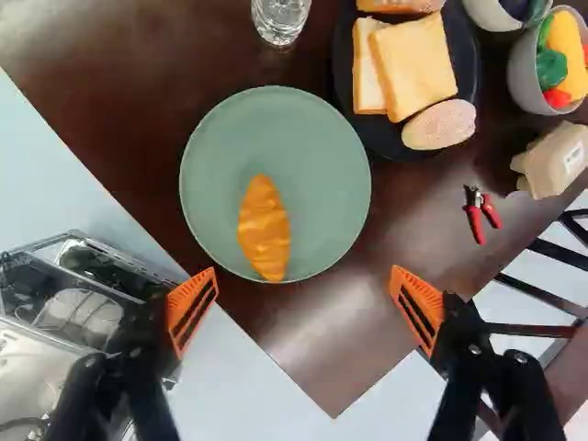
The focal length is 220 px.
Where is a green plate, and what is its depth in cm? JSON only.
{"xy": [278, 132], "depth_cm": 29.4}
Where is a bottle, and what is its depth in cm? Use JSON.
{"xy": [278, 18], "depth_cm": 23.4}
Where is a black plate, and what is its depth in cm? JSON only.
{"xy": [378, 133], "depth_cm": 33.3}
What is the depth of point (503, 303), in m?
1.52
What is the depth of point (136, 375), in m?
0.10
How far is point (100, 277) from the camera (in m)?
0.82
